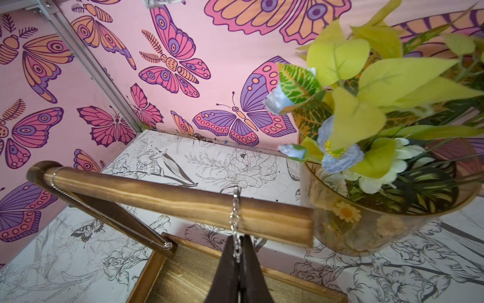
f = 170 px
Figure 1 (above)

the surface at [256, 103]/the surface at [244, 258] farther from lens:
the surface at [256, 103]
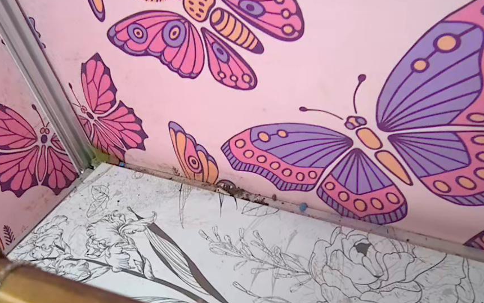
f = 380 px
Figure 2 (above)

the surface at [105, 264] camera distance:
42.9cm
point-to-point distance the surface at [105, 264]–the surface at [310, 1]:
33.5cm
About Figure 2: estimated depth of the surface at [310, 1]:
34.2cm
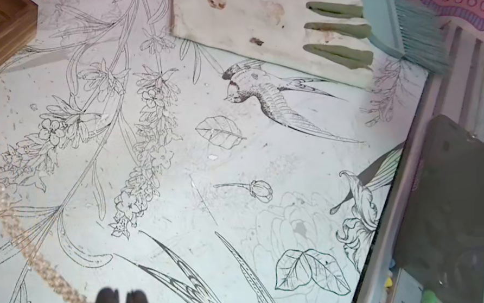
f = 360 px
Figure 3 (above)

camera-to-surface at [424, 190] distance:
42.8cm
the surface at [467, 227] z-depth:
41.7cm
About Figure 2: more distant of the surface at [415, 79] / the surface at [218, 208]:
the surface at [218, 208]
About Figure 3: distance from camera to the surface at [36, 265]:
22.4cm
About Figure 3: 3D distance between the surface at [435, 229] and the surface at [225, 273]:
20.9cm
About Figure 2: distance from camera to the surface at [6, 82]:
54.0cm
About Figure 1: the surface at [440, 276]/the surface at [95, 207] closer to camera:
the surface at [95, 207]
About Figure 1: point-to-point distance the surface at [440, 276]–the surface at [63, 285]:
63.1cm
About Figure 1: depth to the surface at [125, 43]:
43.1cm
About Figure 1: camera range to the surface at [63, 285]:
33.1cm
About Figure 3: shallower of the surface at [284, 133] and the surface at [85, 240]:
the surface at [85, 240]
